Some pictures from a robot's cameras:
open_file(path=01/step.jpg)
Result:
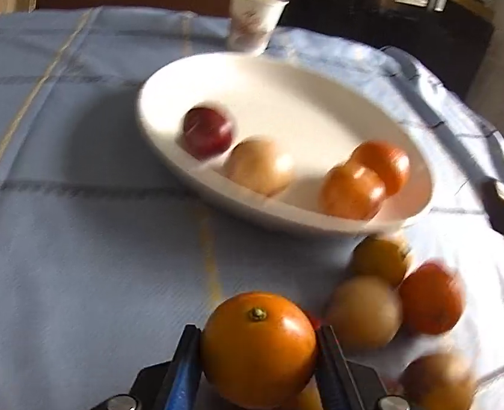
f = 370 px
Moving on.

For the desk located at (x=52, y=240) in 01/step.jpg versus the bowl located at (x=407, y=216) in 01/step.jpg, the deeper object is the bowl.
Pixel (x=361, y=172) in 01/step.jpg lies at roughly 24.3 cm from the camera.
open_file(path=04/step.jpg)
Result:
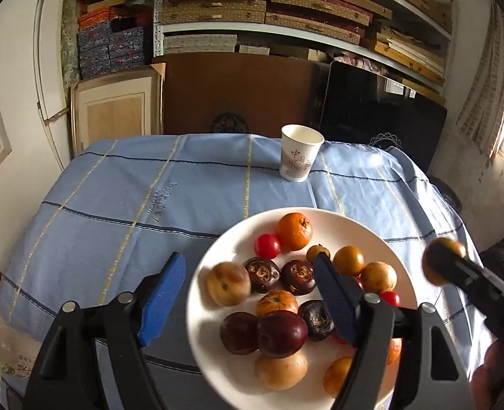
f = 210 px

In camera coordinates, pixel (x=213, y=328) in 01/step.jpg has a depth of 10.5 cm.
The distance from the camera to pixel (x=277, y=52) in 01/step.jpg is 51.1 cm.
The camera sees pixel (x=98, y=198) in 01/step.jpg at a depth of 22.8 cm.
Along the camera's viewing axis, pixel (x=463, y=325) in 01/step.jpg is 23.1 cm out.
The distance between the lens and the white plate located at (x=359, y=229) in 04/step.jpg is 25.8 cm.
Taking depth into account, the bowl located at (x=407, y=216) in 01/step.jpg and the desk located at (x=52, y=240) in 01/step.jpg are 23.9 cm apart.
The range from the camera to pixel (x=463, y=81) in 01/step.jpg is 146.3 cm.
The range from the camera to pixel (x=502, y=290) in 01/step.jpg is 27.2 cm.
